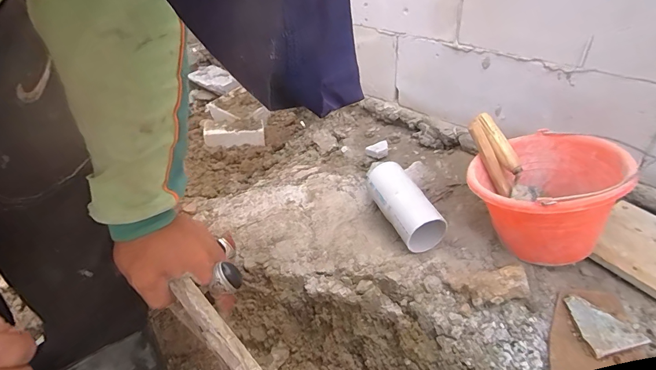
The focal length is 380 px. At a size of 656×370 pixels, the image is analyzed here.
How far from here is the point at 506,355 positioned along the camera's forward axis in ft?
1.83

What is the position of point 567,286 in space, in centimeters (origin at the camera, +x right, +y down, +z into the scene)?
(41.0, 17.4, 62.7)

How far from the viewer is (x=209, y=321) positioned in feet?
1.17

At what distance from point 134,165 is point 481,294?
536 millimetres

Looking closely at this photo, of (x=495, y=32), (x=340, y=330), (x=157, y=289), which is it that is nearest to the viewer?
(x=157, y=289)

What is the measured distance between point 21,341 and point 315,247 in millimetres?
564

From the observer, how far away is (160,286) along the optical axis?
37.4 cm

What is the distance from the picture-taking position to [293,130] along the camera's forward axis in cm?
140.8

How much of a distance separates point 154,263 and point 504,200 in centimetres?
49.9

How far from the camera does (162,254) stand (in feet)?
1.23

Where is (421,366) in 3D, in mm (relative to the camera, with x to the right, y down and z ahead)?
(152, 295, 602)

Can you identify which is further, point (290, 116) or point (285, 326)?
point (290, 116)

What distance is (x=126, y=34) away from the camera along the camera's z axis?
27.5 centimetres

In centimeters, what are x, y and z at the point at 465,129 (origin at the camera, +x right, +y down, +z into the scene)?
(34.9, -14.0, 94.1)

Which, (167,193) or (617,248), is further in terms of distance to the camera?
(617,248)

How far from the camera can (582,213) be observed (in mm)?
549

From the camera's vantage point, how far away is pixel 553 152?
71.2cm

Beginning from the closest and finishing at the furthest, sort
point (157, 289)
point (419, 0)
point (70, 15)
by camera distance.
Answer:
point (70, 15)
point (157, 289)
point (419, 0)

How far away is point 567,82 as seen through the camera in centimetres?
74.9

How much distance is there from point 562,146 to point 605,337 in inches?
13.36

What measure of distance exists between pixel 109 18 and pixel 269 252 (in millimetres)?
590

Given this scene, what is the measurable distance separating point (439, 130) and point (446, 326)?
0.56m
